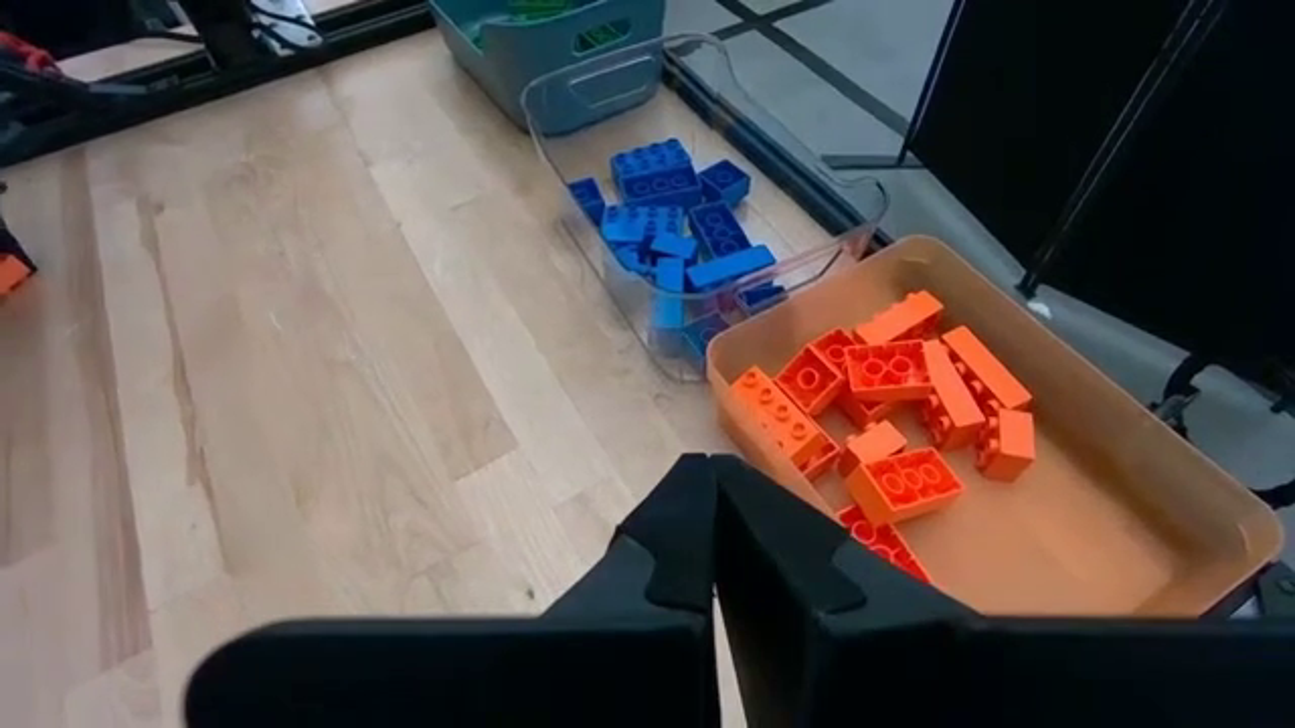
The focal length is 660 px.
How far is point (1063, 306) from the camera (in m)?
1.530
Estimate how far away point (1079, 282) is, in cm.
144.3
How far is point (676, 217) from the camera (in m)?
0.521
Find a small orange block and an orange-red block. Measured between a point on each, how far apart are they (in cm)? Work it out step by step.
Small orange block: pixel (1004, 443), depth ≈ 38.6 cm
Orange-red block: pixel (901, 486), depth ≈ 37.1 cm
Offset in the image plane ≈ 7.1 cm
Depth offset = 38.6 − 37.1 = 1.5 cm
Distance = √(offset in the image plane² + depth offset²) = √(7.1² + 1.5²) = 7.3 cm
